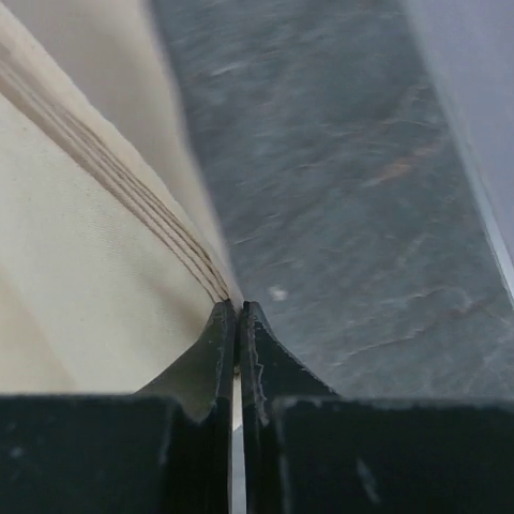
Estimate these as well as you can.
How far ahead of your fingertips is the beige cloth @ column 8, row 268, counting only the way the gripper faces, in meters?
About 0.075 m.
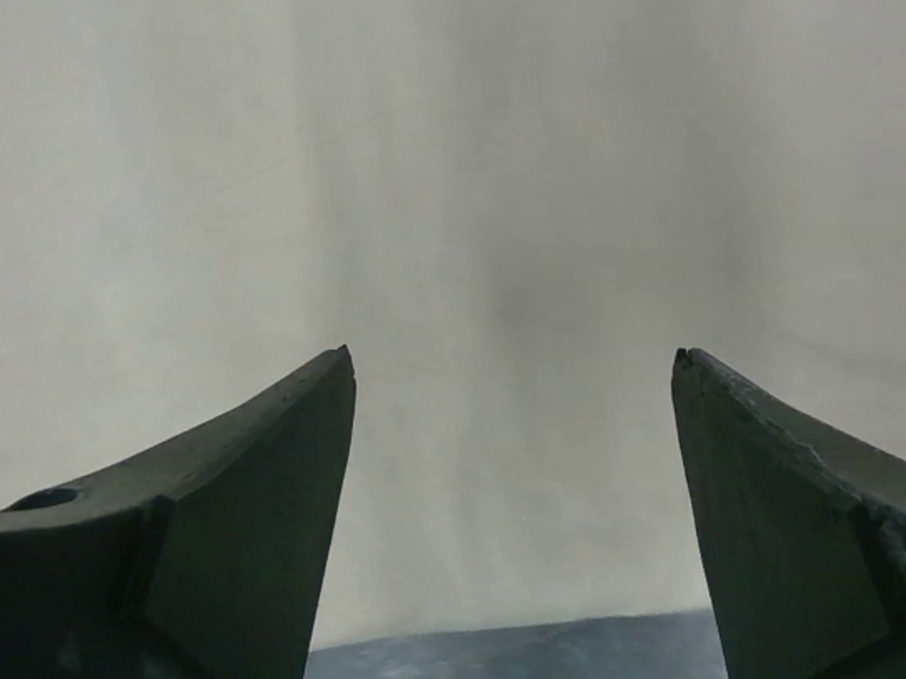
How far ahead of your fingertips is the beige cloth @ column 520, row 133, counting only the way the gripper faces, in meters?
About 0.104 m.
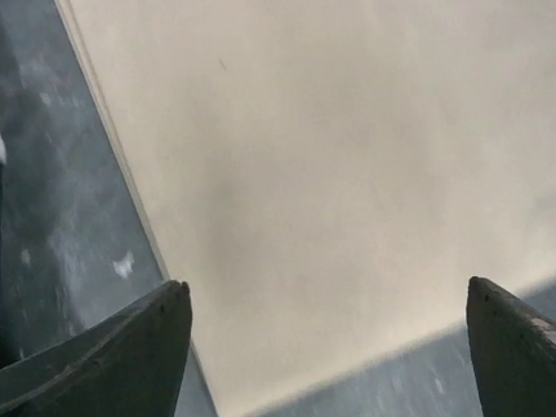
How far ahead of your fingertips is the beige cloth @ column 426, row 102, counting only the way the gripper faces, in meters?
About 0.174 m.
